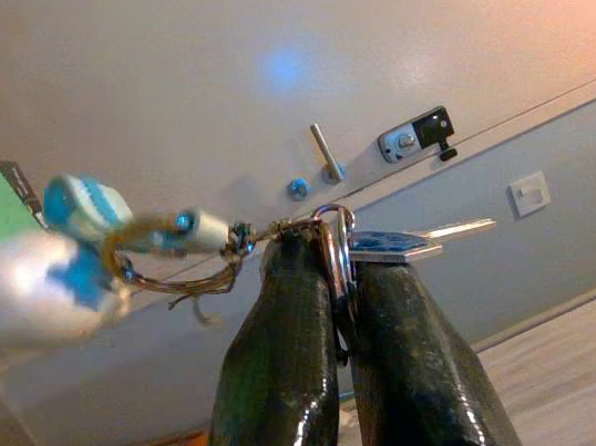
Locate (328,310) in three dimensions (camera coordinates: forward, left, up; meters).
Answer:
(0.073, -0.005, -0.014)

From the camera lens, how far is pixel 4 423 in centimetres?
99.9

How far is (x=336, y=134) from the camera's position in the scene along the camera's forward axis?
0.98 meters

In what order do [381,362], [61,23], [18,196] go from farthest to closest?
[61,23]
[18,196]
[381,362]

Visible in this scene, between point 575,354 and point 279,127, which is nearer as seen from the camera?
point 575,354

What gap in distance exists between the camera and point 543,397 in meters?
0.62

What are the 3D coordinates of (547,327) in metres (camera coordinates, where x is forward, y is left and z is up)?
(0.748, -0.416, -0.174)

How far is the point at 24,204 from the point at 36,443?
0.70 metres

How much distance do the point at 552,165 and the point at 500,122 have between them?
155 millimetres

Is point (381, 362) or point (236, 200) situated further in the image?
point (236, 200)

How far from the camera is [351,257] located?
8.4cm

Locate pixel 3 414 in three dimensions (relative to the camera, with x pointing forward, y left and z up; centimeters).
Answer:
(99.5, 66.3, -43.1)

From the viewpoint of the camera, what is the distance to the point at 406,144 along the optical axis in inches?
36.88

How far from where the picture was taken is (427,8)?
0.94m

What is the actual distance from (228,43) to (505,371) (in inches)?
31.13

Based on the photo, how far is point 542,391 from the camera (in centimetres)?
63.8

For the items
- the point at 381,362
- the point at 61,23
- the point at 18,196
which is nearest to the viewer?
the point at 381,362

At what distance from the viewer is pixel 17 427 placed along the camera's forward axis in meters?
1.01

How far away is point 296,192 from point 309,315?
0.93 m

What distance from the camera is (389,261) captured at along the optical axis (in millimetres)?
83

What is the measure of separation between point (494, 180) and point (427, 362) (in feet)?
3.42

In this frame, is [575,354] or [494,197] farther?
[494,197]

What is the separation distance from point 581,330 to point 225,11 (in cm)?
86.8
